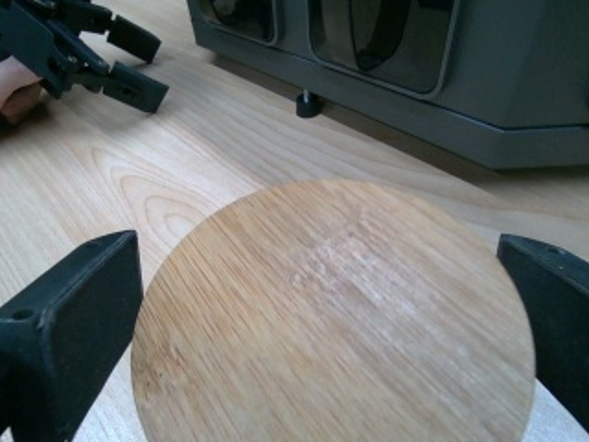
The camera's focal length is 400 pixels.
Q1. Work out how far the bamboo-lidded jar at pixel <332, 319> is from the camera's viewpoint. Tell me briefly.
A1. Approximately 0.070 m.

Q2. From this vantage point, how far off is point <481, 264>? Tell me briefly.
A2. Looks like 0.073 m.

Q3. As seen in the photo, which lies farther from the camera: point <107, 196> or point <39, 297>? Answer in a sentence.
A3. Point <107, 196> is more distant.

